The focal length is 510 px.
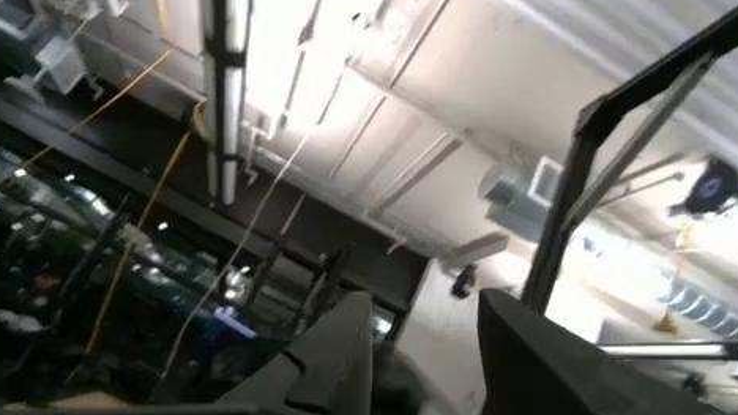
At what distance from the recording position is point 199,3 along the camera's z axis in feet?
6.594

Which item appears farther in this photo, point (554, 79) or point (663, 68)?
point (554, 79)

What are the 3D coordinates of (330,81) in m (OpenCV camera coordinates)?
(-0.254, -0.840, 3.459)

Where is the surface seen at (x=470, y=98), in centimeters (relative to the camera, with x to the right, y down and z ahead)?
(60.8, -64.5, 304.6)

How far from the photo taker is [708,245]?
10.316 feet

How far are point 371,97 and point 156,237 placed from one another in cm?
244.2

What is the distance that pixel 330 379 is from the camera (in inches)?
2.61

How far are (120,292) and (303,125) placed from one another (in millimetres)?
2060

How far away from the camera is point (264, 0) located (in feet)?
9.914

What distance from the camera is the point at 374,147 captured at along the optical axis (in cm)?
395.9

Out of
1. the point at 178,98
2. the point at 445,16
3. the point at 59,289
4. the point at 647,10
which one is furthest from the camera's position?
the point at 178,98

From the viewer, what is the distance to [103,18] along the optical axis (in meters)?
3.991

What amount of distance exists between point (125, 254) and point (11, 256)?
80.9cm

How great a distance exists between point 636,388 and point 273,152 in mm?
4738

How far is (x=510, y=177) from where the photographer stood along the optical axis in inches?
122.28

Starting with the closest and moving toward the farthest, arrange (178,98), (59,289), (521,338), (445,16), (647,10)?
1. (521,338)
2. (647,10)
3. (445,16)
4. (59,289)
5. (178,98)

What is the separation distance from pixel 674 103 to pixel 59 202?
481.2 cm

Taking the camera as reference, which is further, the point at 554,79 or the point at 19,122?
the point at 19,122

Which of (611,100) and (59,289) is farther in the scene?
(59,289)

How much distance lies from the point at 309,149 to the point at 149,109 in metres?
1.723

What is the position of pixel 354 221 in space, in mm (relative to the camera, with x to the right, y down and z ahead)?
(-147, 149, 5227)

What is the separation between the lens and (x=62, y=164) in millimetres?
4543

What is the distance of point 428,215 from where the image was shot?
14.928 ft
